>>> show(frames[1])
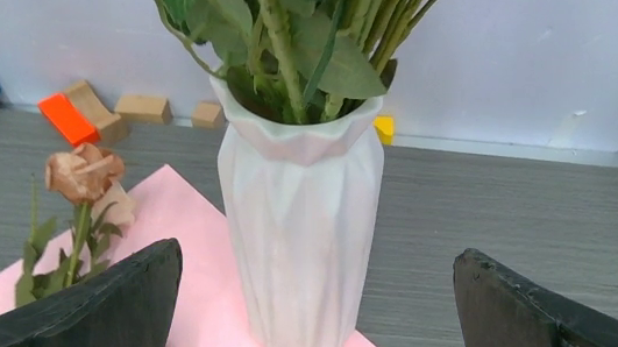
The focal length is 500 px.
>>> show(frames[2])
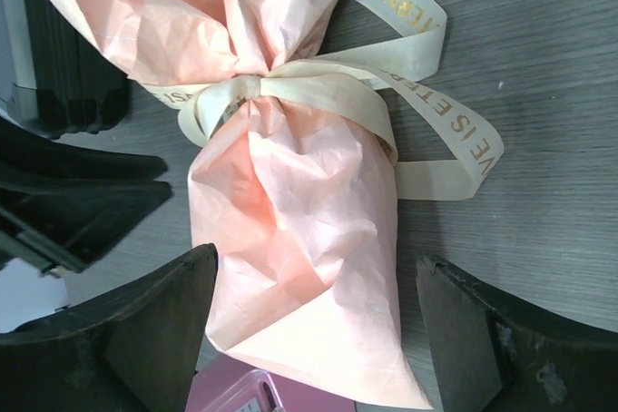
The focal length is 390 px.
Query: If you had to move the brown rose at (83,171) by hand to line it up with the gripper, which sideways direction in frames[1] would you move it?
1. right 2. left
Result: 1. right
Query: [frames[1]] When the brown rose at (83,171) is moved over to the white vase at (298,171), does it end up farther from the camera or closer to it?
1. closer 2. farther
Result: 1. closer
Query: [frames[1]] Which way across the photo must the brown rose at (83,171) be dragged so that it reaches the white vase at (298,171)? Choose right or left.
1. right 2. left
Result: 1. right
